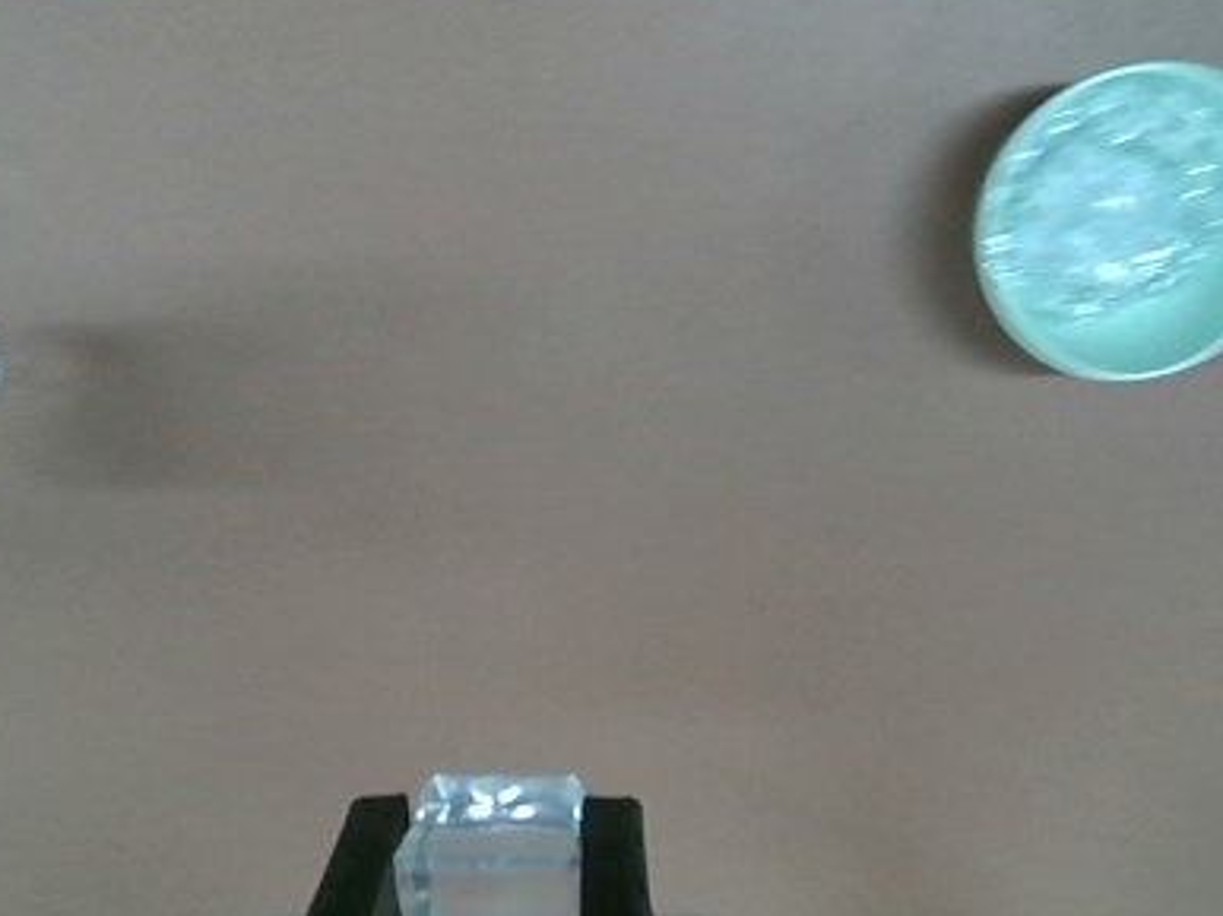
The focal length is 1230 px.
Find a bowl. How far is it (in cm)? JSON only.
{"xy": [1031, 305], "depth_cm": 55.4}
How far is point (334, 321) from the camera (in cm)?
58.7
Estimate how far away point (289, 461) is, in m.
0.604
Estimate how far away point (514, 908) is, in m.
0.143
